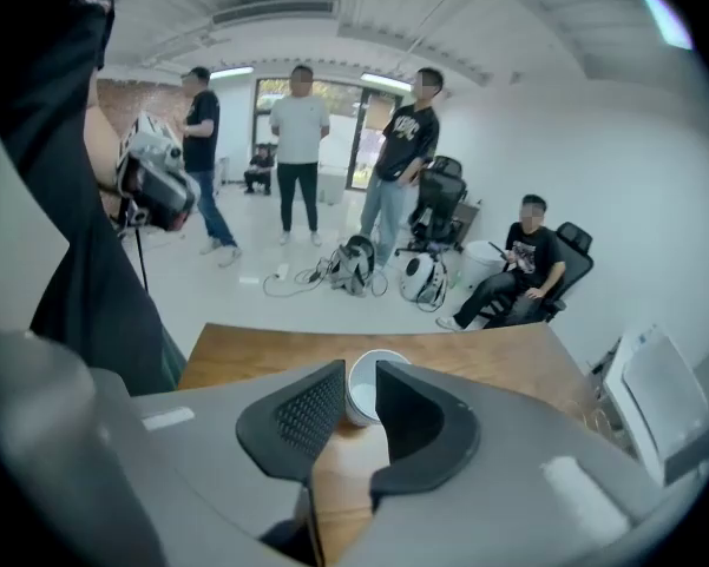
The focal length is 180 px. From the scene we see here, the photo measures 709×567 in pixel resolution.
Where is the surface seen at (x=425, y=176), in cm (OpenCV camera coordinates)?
(67.4, -102.1, 145.1)

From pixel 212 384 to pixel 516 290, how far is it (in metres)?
1.691

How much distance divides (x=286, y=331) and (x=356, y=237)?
124.9 cm

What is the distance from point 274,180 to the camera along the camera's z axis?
9.839 feet

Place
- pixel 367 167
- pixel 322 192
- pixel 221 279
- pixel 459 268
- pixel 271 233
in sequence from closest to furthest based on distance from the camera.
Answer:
1. pixel 221 279
2. pixel 459 268
3. pixel 271 233
4. pixel 322 192
5. pixel 367 167

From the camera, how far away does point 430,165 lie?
1393 millimetres

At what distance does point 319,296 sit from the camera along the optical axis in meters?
1.432

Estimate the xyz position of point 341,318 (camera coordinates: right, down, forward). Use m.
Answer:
(-0.096, 0.263, 1.301)

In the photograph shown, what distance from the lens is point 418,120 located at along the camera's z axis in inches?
37.17

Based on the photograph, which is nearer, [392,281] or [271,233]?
[392,281]

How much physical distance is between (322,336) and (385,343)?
11.8 centimetres

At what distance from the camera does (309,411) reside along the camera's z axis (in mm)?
70

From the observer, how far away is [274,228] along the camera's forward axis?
2.178 meters

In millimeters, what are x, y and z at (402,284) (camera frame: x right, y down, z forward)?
(435, 12, 1561)

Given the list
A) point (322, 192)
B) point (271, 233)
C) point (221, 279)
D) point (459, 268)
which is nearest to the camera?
point (221, 279)

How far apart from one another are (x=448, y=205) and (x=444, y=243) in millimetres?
396

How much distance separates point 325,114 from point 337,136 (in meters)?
3.197

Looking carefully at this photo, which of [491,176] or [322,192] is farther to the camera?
[322,192]

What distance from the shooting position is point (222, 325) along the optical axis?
0.288 meters

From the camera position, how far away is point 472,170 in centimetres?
218.8

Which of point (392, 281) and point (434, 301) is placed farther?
point (392, 281)

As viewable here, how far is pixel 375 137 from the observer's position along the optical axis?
3.561m

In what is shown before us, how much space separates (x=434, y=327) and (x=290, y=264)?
1.421m
